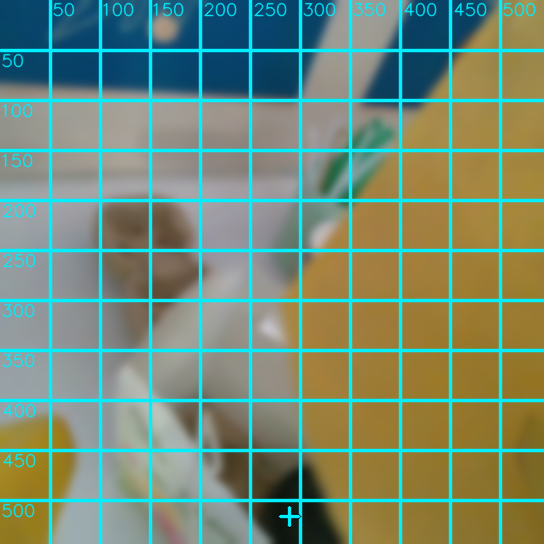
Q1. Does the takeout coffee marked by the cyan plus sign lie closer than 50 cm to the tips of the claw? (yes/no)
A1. Yes

